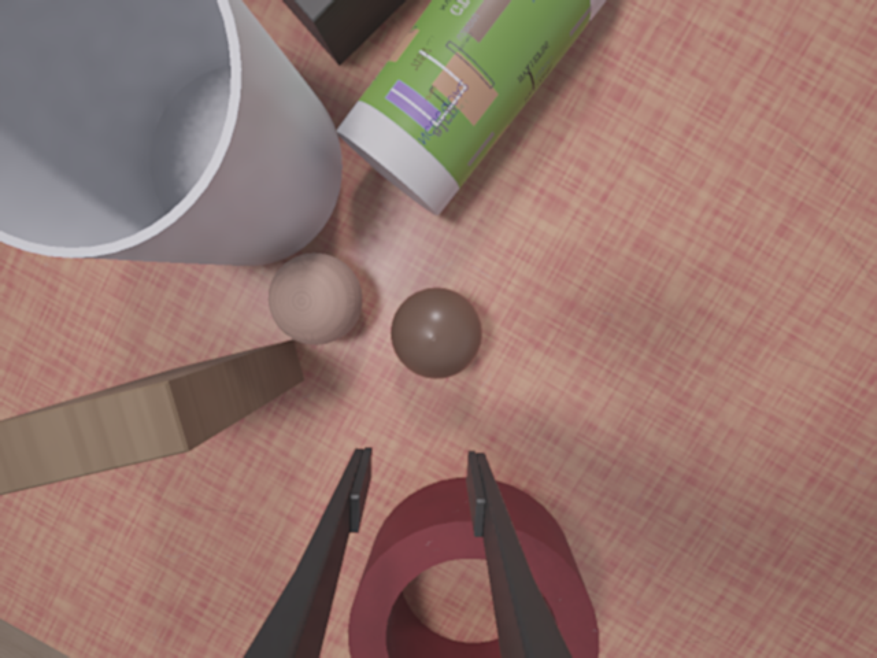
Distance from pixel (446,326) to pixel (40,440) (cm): 14.2
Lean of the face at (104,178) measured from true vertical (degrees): 1
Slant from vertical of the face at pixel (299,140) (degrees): 0
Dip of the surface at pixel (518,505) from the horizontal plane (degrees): 90
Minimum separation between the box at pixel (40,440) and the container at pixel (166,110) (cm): 3.9
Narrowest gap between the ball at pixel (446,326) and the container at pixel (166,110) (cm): 5.6
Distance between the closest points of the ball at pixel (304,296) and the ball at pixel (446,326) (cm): 1.6
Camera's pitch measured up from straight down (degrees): 6
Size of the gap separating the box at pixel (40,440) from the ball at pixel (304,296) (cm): 0.7
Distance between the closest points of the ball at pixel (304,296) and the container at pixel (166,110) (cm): 0.7
